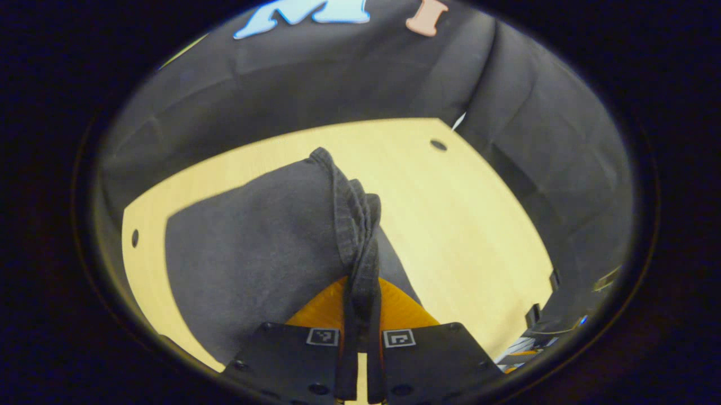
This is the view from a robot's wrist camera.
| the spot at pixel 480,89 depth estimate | 50cm |
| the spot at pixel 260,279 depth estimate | 13cm |
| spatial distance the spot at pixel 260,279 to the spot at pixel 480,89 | 99cm |
